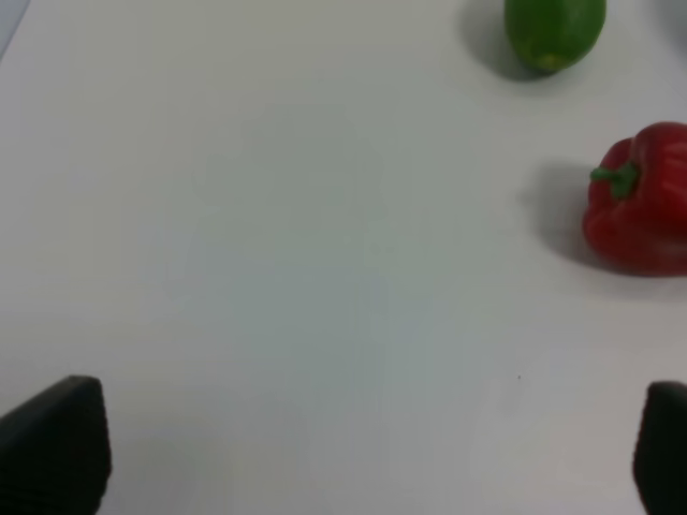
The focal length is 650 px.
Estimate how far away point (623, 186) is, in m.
0.359
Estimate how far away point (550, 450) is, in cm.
35.1
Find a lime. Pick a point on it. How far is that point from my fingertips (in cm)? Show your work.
Where the fingertips would meet: pixel (367, 420), depth ≈ 12.4 cm
Lime: pixel (552, 32), depth ≈ 42.8 cm
Ahead = object depth − fingertip depth = 42.8 − 12.4 = 30.4 cm
Right of the fingertips ≈ 12.9 cm
Down from the fingertips ≈ -17.9 cm
Straight-line distance = √(ahead² + right² + down²) = √(30.4² + 12.9² + (-17.9)²) = 37.6 cm
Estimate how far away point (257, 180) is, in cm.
42.3
